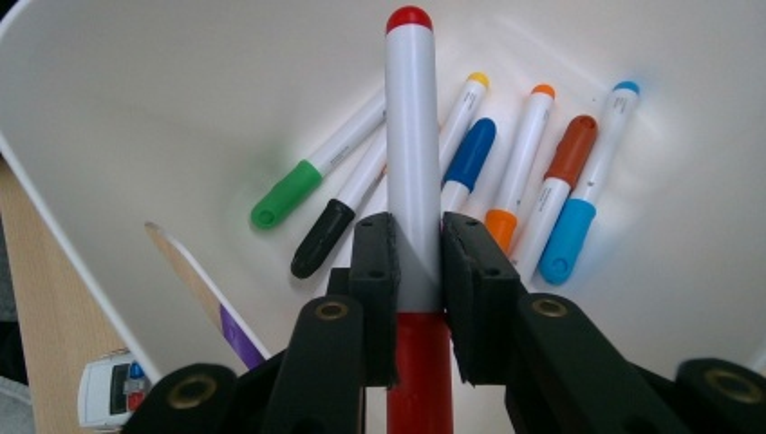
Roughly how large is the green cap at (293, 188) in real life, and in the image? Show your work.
Physical span: about 4.6 cm
Edges: (255, 224), (314, 169)
Span in the image = sqrt((314 - 255)^2 + (224 - 169)^2) = 81 px
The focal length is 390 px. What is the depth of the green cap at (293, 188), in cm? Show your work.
Distance = focal length * physical span / span in the image = 390 * 4.6 / 81 = 22.1 cm
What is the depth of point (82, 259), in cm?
8.2
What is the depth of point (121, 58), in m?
0.133
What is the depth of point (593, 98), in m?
0.246
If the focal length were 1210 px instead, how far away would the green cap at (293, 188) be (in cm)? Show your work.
Distance = focal length * physical span / span in the image = 1210 * 4.6 / 81 = 68.7 cm
